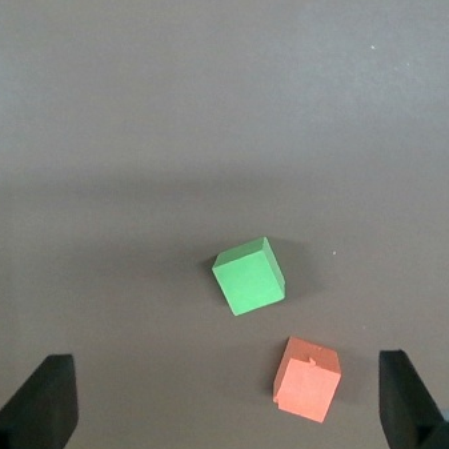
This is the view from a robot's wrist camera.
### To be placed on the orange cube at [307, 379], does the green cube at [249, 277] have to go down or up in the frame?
down

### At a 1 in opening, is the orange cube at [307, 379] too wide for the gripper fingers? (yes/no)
yes

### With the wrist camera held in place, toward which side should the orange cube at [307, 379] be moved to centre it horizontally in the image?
left

